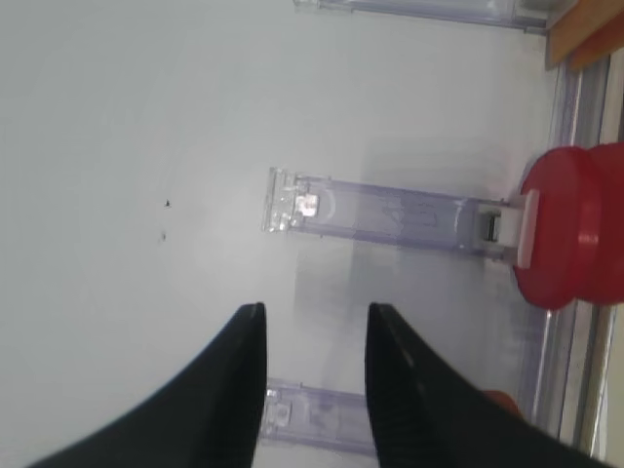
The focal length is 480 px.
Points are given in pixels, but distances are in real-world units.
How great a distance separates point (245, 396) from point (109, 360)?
241mm

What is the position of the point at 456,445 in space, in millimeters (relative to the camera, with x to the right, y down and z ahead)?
(19, 30, 62)

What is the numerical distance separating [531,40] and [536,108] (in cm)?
4.1

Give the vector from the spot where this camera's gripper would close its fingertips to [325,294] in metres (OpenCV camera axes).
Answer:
(0.006, 0.023, 0.173)

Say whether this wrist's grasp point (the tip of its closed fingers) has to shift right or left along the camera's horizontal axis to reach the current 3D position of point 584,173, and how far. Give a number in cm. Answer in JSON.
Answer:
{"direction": "right", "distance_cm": 11.9}

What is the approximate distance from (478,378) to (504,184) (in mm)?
118

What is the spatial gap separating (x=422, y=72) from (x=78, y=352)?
27.3 cm

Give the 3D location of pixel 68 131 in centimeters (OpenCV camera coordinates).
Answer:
(-15.3, -5.1, 30.1)

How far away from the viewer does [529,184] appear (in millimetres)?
258

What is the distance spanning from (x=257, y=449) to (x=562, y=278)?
0.201 m

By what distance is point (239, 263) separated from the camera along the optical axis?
295 millimetres

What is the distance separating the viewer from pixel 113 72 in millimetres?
301

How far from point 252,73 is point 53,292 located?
0.602ft

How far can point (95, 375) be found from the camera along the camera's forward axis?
0.298 metres

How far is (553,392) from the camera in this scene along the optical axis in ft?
0.935

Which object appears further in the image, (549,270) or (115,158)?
(115,158)

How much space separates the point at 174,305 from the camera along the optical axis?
296 mm

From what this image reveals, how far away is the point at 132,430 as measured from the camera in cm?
6.6

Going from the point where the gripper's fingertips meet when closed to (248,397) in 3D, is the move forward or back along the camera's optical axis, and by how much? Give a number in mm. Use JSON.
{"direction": "back", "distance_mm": 27}

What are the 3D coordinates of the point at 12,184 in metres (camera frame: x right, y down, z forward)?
(-0.188, -0.017, 0.302)

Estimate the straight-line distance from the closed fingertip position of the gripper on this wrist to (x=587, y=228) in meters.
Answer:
0.148

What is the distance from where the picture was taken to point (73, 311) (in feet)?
0.980

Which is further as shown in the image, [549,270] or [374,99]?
[374,99]

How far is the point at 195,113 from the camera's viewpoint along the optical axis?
29.8 centimetres
